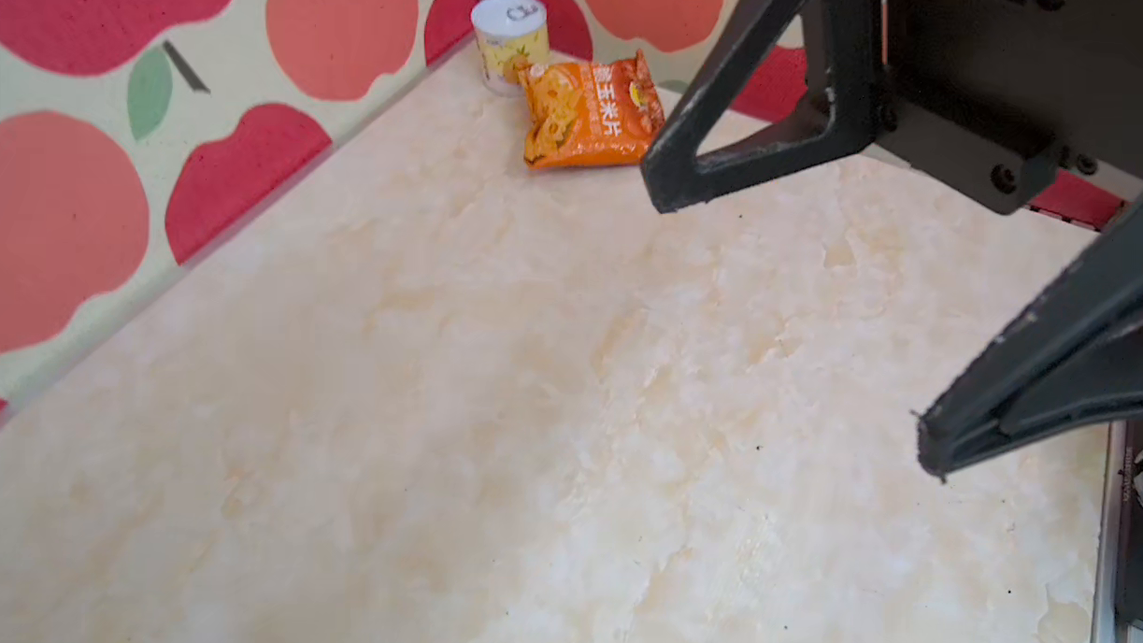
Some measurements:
- Let me know whether the orange snack packet exceeds 6 cm in width. Answer in JSON.
- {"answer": true}
- So how far away from us is the orange snack packet in this picture? Report lengths in cm. Answer in JSON.
- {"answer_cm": 59.3}
